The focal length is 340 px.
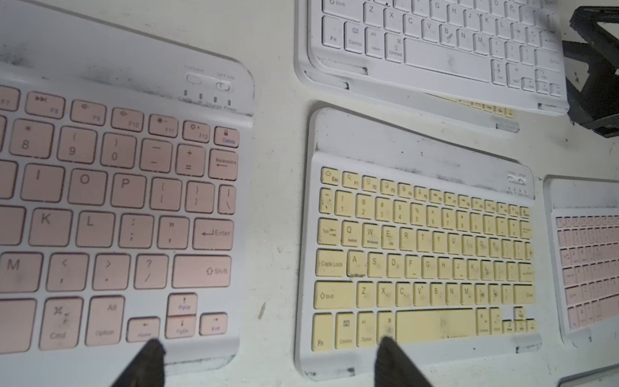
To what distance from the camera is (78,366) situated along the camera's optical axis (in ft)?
0.436

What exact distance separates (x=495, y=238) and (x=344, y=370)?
0.173m

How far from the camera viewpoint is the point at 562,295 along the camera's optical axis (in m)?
0.361

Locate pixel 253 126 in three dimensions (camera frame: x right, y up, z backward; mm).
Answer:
(-32, 35, -181)

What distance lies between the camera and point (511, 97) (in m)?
0.292

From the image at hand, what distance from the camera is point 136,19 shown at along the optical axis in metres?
0.151

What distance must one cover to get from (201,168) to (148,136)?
0.028 meters

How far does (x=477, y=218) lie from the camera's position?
292mm

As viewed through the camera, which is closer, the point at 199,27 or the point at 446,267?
the point at 199,27

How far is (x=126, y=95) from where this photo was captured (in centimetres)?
14.5

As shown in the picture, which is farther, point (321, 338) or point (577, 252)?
point (577, 252)

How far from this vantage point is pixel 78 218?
0.133m

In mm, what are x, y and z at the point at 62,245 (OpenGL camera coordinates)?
(-102, -20, -129)

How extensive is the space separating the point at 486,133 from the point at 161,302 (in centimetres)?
29.4

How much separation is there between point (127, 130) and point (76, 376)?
98 mm

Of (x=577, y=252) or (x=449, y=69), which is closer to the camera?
(x=449, y=69)

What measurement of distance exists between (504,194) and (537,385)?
155 millimetres

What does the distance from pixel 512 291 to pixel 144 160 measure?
1.004 feet

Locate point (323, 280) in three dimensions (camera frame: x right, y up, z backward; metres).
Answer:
(0.007, -0.047, -0.205)

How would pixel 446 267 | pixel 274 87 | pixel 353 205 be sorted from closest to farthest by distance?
pixel 274 87
pixel 353 205
pixel 446 267

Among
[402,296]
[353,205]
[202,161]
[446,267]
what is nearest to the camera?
[202,161]

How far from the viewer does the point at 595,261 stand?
0.405m

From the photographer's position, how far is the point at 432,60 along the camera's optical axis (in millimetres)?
250
